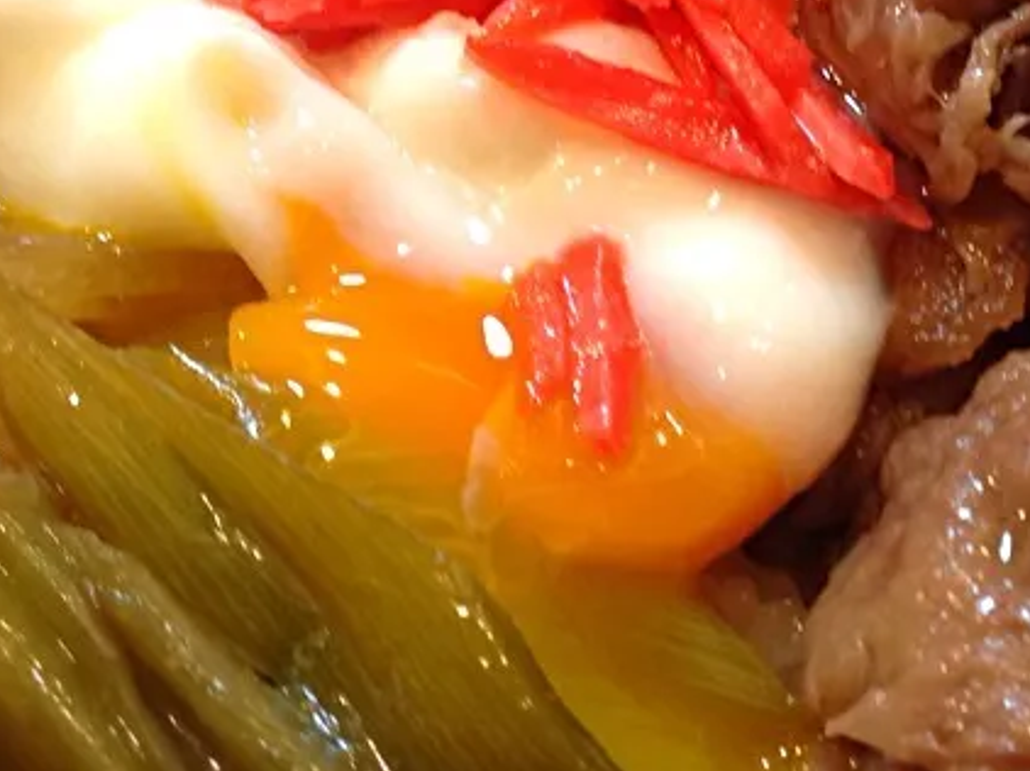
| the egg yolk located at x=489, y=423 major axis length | 3.3cm |
